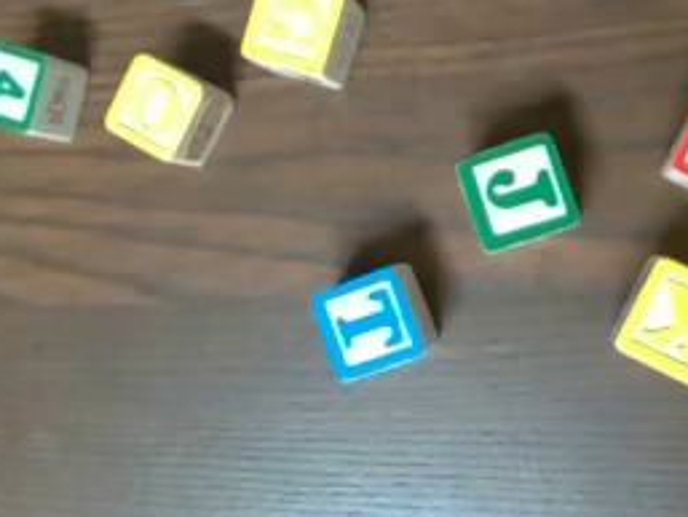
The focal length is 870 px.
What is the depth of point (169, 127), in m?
0.303
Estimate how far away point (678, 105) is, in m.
0.278
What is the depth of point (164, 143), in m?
0.303
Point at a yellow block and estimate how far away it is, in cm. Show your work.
Pixel: (151, 116)
Edge pixels: (136, 145), (175, 68)
Size in pixels = sqrt((175 - 136)^2 + (145 - 68)^2) = 86 px
Physical size ≈ 3.0 cm
Depth = focal length * physical size / size in pixels = 870 * 3.0 / 86 = 30.3 cm
